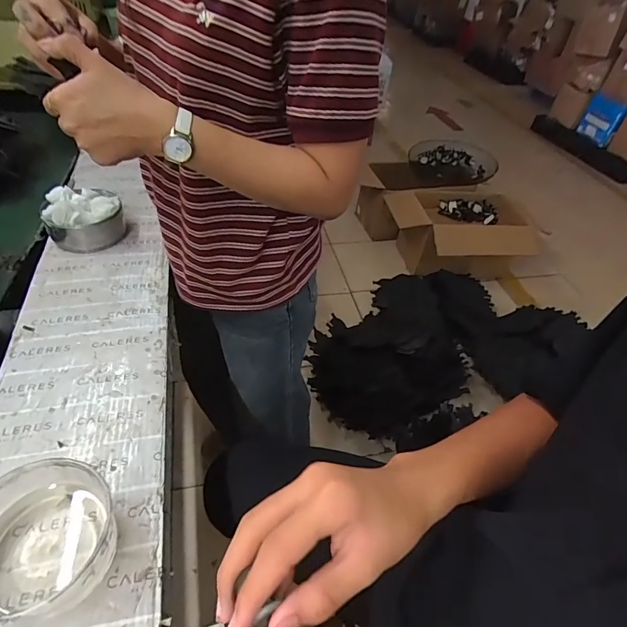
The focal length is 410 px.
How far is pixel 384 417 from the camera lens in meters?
1.398

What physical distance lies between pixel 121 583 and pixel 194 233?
398mm

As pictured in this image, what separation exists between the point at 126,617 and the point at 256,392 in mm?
457

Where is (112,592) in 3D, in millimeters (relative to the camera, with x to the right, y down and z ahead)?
(-176, 244, 357)

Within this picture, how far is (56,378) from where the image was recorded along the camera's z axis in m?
0.507

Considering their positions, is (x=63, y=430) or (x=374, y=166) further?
(x=374, y=166)

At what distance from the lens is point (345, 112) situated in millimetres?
425

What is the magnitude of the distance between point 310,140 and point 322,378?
1.093 metres

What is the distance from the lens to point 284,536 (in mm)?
228

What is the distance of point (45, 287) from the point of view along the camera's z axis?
617 mm

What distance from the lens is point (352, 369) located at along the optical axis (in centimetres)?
142.9

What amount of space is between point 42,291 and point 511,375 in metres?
1.465

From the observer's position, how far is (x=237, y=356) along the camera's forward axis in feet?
2.374

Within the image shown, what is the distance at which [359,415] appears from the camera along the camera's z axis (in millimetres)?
1387

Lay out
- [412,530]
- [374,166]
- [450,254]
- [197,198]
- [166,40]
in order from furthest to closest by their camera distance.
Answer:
[374,166]
[450,254]
[197,198]
[166,40]
[412,530]

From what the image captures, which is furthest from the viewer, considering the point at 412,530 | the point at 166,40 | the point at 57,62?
the point at 166,40

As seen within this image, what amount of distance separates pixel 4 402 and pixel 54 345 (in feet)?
0.296

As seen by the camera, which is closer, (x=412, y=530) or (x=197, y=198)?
(x=412, y=530)

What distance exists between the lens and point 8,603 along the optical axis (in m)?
0.339

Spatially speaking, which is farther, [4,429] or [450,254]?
[450,254]

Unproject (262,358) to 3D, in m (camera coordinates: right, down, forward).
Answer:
(-0.092, 0.081, 0.734)

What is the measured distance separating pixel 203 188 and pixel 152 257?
228 millimetres

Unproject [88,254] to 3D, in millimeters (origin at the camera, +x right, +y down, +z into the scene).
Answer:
(-372, -98, 675)
